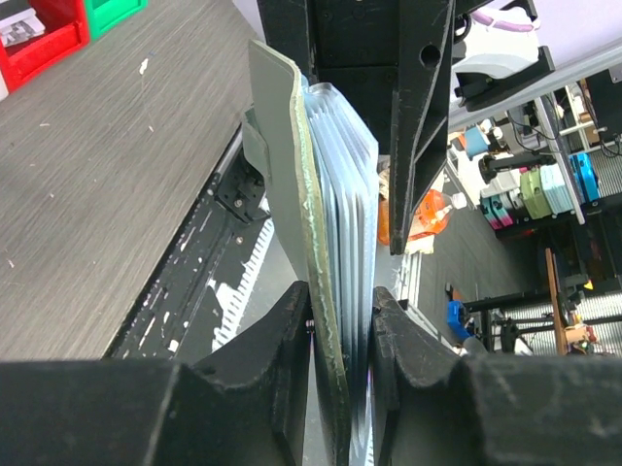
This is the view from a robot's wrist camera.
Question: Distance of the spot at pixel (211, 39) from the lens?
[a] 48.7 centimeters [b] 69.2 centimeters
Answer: [b]

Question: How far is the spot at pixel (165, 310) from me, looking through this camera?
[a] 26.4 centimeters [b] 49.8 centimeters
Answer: [b]

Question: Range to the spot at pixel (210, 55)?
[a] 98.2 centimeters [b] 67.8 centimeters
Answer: [b]

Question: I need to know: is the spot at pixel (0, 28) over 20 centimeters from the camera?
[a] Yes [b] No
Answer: [a]

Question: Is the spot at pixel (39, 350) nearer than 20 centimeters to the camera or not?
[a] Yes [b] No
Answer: [b]

